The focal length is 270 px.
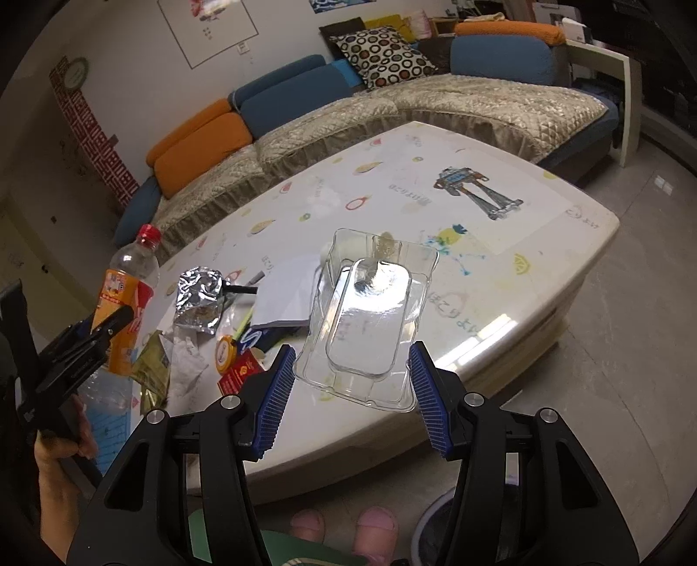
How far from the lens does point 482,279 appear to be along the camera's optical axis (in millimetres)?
307

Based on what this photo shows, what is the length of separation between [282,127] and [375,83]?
2.285ft

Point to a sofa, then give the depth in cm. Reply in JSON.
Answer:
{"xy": [436, 109], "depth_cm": 89.7}

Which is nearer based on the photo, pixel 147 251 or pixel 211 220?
pixel 147 251

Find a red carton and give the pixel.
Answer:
(240, 375)

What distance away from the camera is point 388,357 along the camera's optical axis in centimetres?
15.7

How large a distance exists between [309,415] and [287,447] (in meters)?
0.05

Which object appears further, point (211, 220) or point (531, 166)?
point (211, 220)

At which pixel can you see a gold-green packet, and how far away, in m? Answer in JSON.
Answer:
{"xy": [153, 362], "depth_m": 0.336}

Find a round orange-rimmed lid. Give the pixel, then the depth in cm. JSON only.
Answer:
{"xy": [227, 353], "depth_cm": 33.8}

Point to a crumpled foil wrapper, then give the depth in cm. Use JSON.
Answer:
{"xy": [198, 296], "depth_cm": 40.1}

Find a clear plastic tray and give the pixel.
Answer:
[366, 318]

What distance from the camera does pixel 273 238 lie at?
0.53 m

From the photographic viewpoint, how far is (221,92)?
1432mm

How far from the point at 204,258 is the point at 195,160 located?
1296 millimetres

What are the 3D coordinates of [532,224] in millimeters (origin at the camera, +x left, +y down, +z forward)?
(-271, -90, 328)

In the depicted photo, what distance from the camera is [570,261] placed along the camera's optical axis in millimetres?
268

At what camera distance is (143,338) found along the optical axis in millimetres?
485

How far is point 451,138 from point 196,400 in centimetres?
76.6

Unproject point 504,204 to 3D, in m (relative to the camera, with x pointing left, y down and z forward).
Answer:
(-0.247, -0.128, 0.371)

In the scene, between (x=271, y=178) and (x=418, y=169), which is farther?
(x=271, y=178)

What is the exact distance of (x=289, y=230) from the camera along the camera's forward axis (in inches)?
20.53

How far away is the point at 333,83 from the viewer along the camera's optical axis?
4.760 feet
